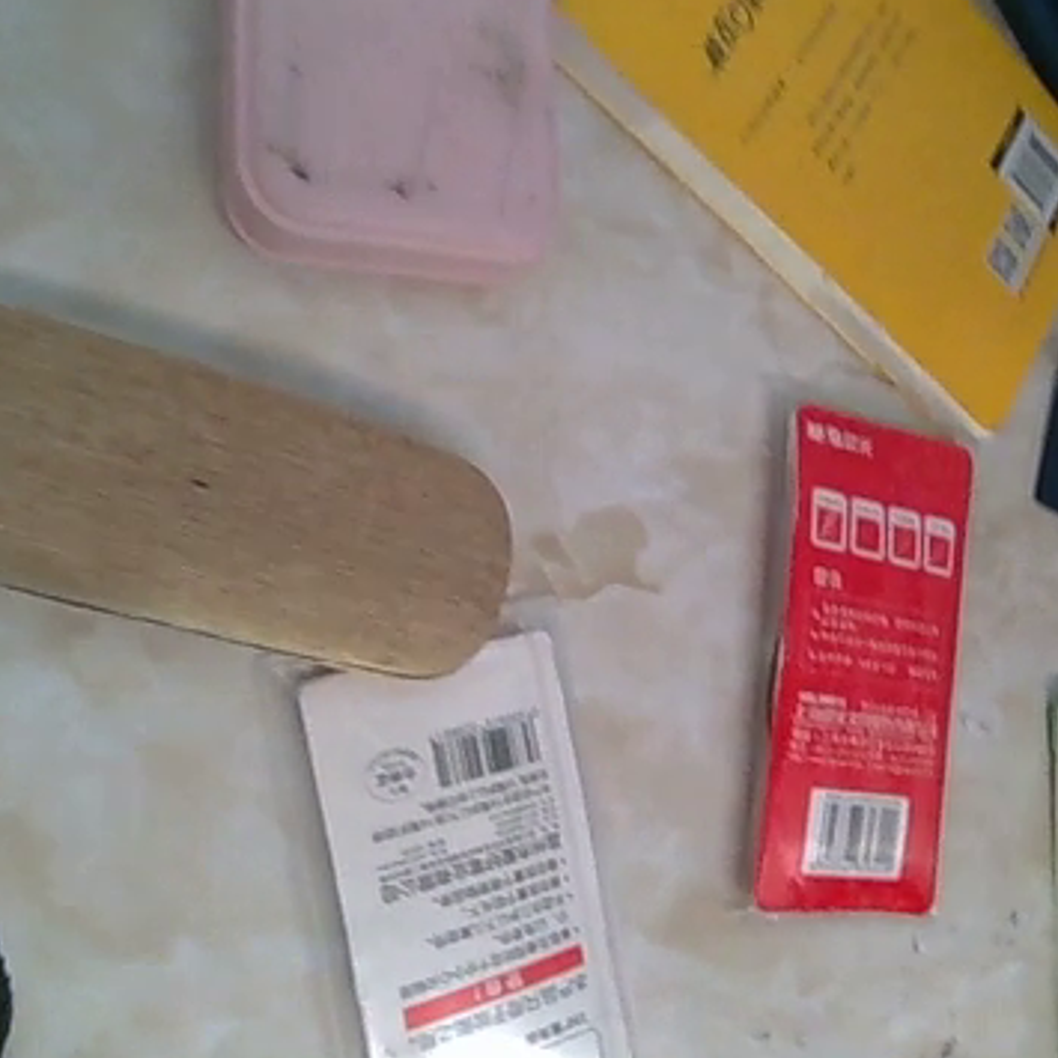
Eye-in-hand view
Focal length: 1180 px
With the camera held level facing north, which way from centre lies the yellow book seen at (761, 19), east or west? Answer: east
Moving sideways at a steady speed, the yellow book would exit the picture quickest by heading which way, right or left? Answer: right
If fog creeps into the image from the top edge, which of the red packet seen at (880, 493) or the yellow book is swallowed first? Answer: the yellow book
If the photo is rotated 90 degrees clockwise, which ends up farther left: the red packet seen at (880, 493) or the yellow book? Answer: the red packet
